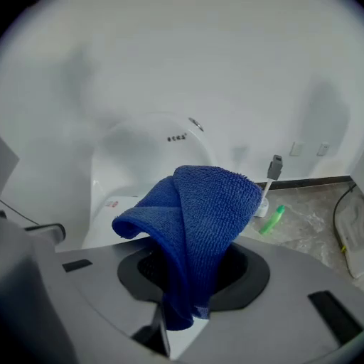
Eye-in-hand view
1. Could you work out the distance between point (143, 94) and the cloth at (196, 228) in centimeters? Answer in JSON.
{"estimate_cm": 58.2}
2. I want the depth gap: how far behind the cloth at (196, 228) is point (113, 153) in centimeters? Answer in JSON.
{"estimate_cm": 21.5}
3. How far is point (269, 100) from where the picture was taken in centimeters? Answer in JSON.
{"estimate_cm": 30.8}
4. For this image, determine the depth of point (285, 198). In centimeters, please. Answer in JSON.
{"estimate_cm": 58.7}
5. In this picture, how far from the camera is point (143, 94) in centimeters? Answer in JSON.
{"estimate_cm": 40.8}
